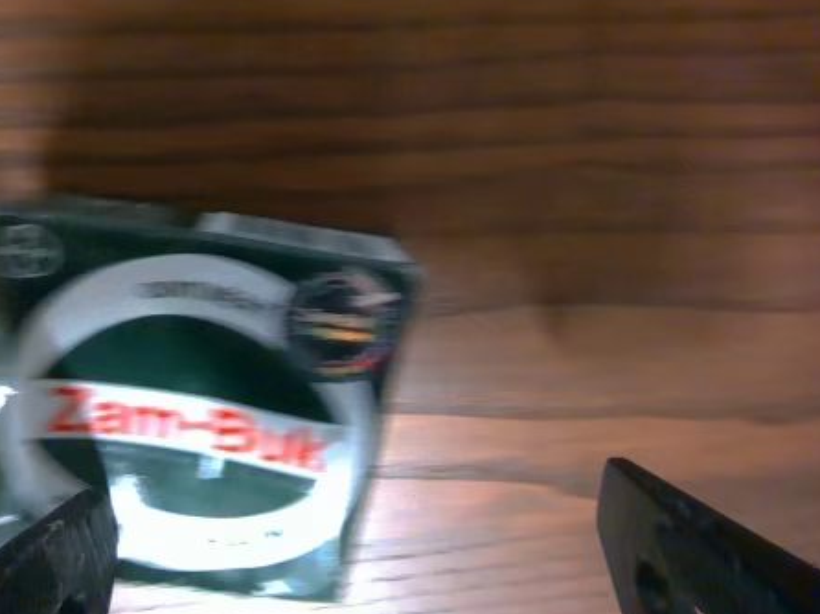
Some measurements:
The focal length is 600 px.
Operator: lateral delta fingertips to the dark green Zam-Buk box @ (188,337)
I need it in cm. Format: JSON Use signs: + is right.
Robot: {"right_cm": -2.2}
